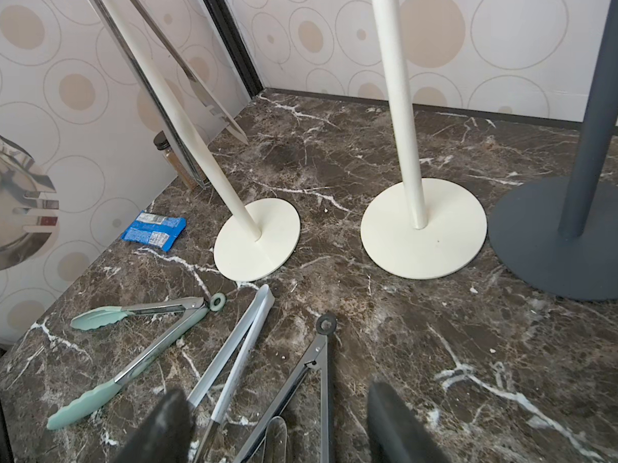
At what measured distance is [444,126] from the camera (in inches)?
20.21

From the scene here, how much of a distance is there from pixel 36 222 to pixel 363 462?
318 mm

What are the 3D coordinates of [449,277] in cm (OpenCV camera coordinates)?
(14.6, 4.4, 38.1)

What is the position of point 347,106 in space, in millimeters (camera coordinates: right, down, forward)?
(68, -216, 623)

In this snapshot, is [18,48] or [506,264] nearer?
[506,264]

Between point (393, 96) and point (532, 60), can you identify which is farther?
point (532, 60)

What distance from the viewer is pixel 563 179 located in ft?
1.316

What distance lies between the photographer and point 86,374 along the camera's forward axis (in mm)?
460

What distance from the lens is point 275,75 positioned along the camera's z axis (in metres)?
0.766

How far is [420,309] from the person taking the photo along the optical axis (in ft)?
1.216

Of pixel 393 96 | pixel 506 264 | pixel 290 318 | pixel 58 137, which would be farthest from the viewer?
pixel 58 137

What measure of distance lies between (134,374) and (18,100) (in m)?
0.452

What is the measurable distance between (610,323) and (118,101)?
2.472ft

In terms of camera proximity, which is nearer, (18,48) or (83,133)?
(18,48)

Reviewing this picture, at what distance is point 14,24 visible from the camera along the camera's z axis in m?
0.467

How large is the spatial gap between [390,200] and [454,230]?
0.087 m

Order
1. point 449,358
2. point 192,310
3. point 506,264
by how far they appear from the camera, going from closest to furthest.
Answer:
1. point 449,358
2. point 506,264
3. point 192,310

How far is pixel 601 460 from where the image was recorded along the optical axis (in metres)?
0.272

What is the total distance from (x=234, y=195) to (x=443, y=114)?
1.110ft

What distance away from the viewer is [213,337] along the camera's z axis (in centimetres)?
43.0

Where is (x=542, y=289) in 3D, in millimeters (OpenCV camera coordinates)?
(215, 49, 344)

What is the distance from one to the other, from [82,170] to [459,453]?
2.255 feet

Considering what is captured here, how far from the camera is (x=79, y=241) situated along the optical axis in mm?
642
